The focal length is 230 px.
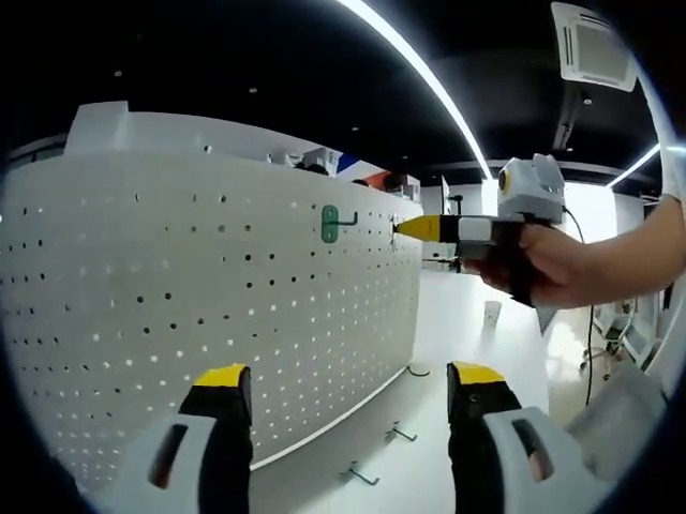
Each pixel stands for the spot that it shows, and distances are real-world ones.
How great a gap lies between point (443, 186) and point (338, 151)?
2.382m

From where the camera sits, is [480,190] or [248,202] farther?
[480,190]

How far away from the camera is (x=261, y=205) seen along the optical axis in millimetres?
195

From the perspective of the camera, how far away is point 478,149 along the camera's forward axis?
116.39 inches

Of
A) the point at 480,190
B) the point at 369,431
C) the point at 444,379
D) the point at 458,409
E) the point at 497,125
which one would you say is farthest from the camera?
the point at 480,190

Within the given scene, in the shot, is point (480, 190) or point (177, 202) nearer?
point (177, 202)

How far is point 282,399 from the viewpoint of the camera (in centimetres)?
22.8

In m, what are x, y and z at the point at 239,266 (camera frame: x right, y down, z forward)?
(-0.095, 0.004, 0.185)

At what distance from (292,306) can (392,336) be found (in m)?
0.248

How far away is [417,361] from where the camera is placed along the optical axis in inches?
19.97

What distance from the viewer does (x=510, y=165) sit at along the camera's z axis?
0.172 m

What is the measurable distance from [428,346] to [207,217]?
2.010ft

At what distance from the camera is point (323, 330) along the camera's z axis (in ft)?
0.885

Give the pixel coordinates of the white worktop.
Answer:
(461, 332)

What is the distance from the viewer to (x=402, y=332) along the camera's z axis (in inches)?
17.30

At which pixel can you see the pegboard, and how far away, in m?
(214, 321), 0.170 m

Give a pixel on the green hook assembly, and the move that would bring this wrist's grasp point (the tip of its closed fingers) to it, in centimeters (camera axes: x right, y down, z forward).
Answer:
[334,223], offset (-1.1, -9.5, 13.6)

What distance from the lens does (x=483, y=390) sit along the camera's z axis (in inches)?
2.99

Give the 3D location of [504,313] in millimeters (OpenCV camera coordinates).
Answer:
(681, 224, 790)

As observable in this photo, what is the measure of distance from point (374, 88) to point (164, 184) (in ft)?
9.260
